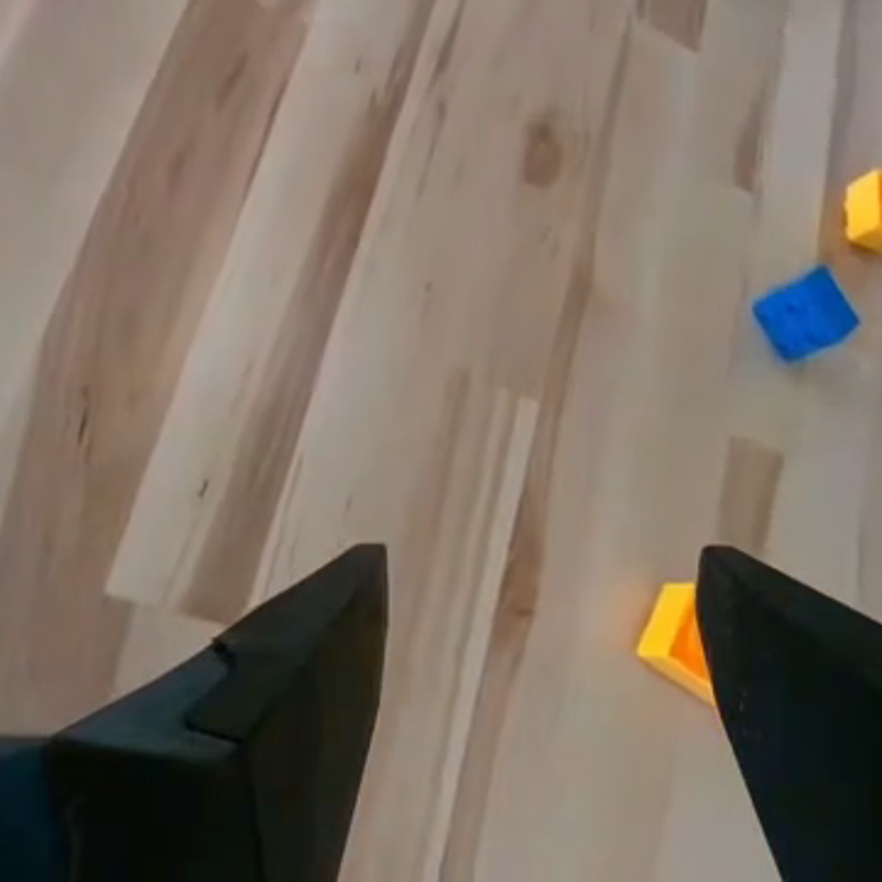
Sliding a ruler held flat across the picture from its bottom edge upward, which of the orange-yellow block at <674, 643> or the blue block at <804, 312> does the ruler reach first?
A) the orange-yellow block
B) the blue block
A
Looking through the wrist camera, on which side of the gripper would you not find the blue block at <804, 312>: right or left?
A) right
B) left
B
Looking at this photo directly, which side of the picture is the blue block at <804, 312> on, right or left?
A) right
B) left
A
In the camera view, which side of the orange-yellow block at <674, 643>, right or left, faces toward the gripper?
A) left
B) right
A
If a tool sits on the right side of the orange-yellow block at <674, 643> in the camera's view and pushes it sideways, will the orange-yellow block at <674, 643> move away from the gripper?
A) yes
B) no
B
If detections are sorted by top-left-origin y in ascending order, which comes first, the orange-yellow block at <674, 643> or the blue block at <804, 312>?
A) the blue block
B) the orange-yellow block
A
